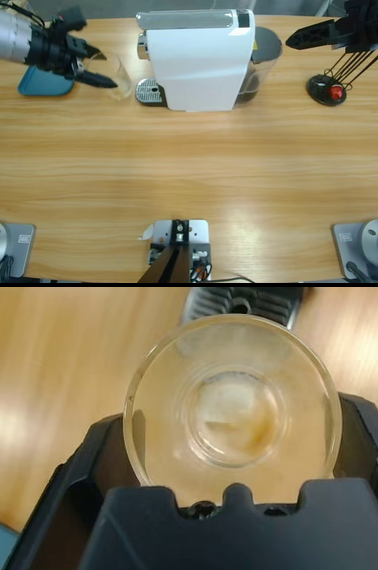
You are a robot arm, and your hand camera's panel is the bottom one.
(1) the camera and pixel (2, 521) less than 9 inches apart? Write 1 for yes and 0 for no.
Solution: 0
(2) In this picture, how far from the camera is pixel (94, 320) in inches? Digits only.
Solution: 11.0
(3) depth from camera for pixel (58, 393)
Measure in inches. Digits only.
Solution: 11.5
(4) Report the depth value at pixel (349, 566). Measure in inches. Digits only.
Solution: 1.6
(5) What's the depth of pixel (8, 399) in this frame in inches? Digits only.
Solution: 12.1
(6) Can you see whether pixel (55, 494) or pixel (76, 307) is farther from the camera?
Solution: pixel (76, 307)
